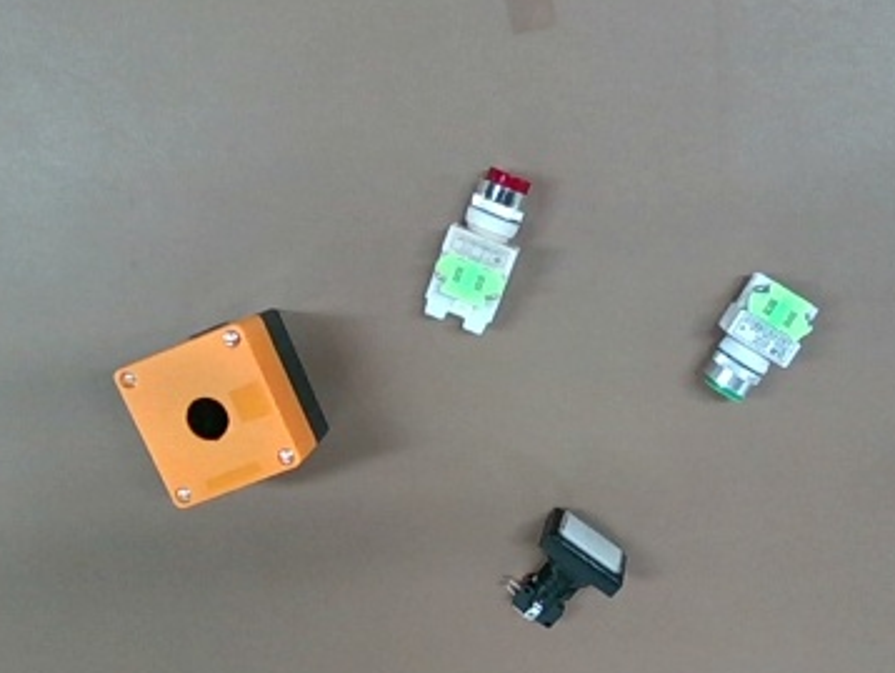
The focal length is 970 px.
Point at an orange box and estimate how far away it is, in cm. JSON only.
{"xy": [226, 414], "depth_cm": 49.4}
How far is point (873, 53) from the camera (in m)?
0.49
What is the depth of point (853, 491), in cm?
54.0
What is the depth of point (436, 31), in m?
0.49
